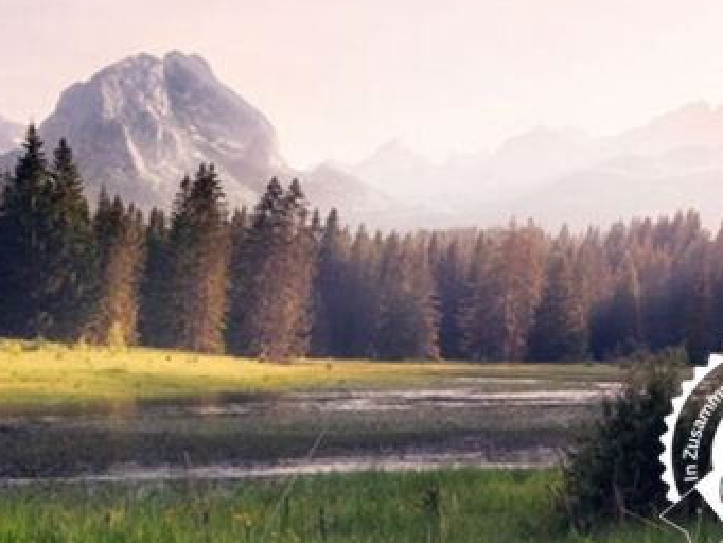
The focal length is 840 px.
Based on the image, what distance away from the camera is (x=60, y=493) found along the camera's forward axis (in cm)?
1869

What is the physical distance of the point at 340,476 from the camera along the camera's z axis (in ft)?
64.8

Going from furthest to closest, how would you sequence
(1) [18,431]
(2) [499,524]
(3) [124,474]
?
1. (1) [18,431]
2. (3) [124,474]
3. (2) [499,524]

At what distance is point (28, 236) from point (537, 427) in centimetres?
5023

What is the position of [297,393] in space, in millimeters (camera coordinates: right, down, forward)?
(-4430, 8392, 58220)

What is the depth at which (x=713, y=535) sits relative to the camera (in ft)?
24.4

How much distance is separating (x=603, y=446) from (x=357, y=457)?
63.2ft

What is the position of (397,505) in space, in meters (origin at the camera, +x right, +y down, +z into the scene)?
(0.60, 3.98, 14.56)

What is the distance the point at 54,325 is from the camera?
2878 inches

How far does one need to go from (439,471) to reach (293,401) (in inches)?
1309

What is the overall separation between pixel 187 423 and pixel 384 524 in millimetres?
27125

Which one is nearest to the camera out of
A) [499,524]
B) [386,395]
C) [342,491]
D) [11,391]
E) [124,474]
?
[499,524]

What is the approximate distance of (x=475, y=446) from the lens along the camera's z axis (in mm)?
32923

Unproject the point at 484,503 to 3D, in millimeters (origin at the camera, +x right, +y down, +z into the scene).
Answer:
(2065, 3933, 14616)

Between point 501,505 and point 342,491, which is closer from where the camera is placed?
point 501,505

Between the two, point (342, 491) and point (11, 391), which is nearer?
point (342, 491)

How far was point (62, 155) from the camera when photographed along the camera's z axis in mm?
74558

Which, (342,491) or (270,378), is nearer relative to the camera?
(342,491)

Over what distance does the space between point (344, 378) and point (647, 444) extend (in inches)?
2317

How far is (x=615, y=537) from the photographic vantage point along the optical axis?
8.45 m

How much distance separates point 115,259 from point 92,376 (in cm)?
2184

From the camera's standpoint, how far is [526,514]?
41.8ft

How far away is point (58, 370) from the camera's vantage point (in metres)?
56.6
